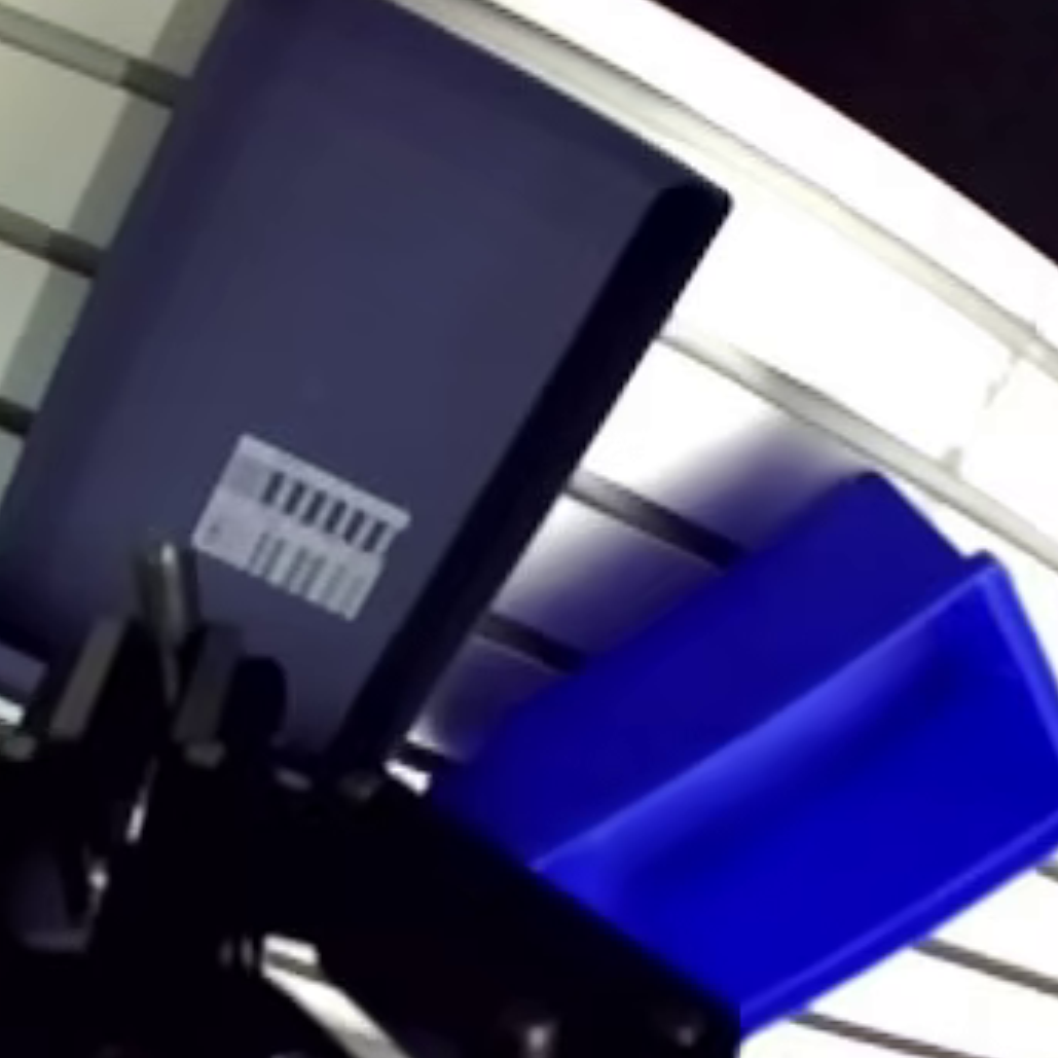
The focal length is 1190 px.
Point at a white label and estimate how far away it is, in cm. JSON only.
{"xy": [297, 525], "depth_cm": 32.1}
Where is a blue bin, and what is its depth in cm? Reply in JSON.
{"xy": [800, 769], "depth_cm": 36.3}
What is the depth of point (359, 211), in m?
0.286
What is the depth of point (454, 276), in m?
0.293
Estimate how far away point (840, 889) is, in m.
0.327
